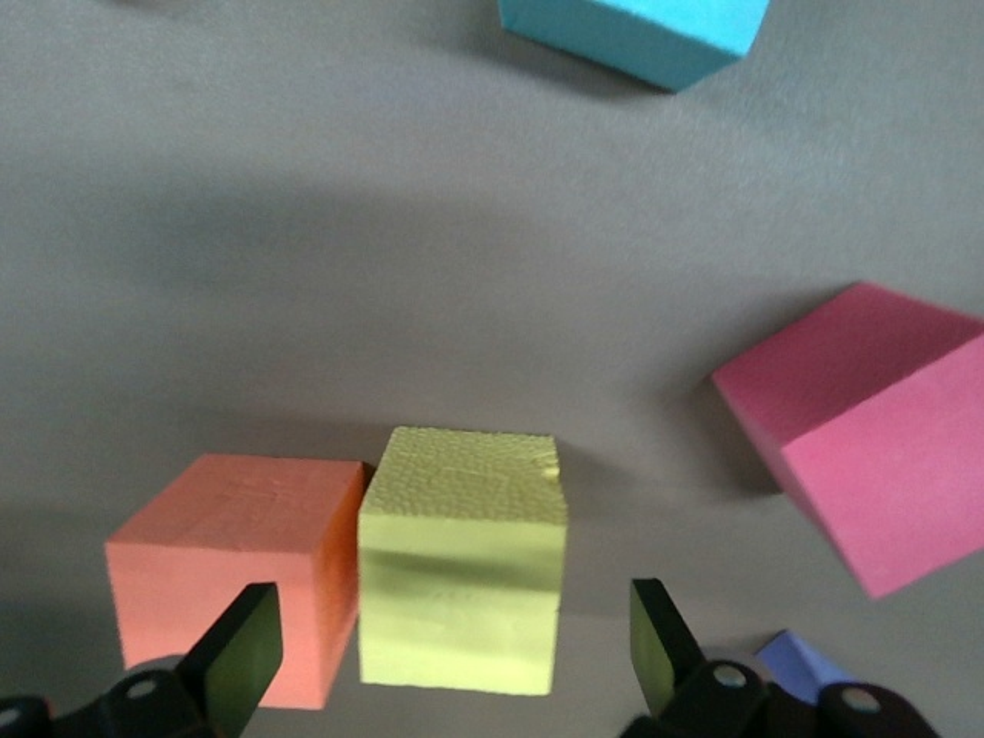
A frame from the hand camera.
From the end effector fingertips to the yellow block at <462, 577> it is 0.4cm.
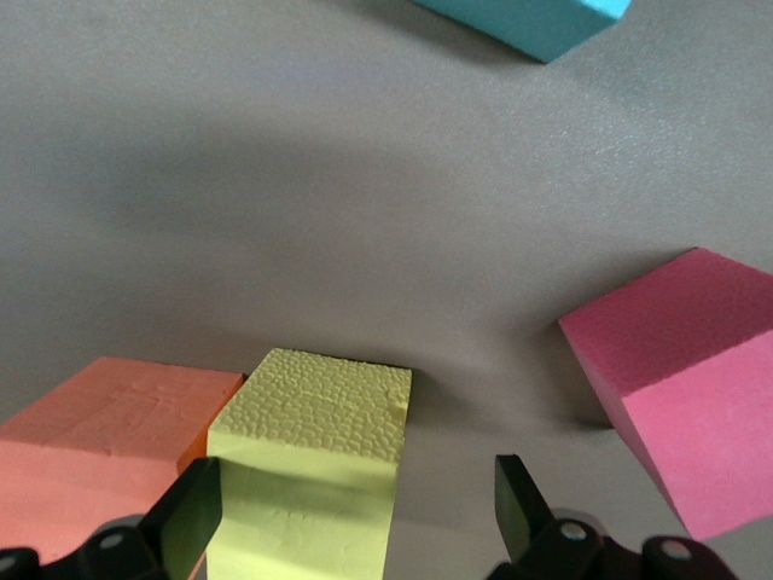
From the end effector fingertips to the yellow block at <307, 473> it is 3.4cm.
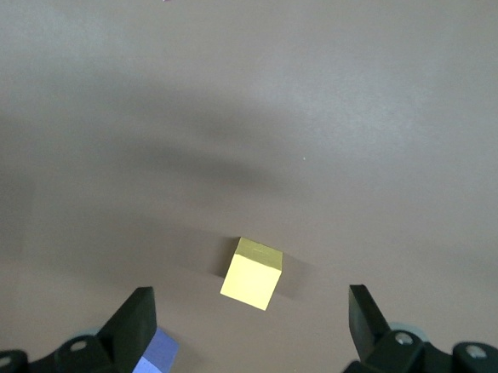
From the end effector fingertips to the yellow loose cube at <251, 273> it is 26.1cm.
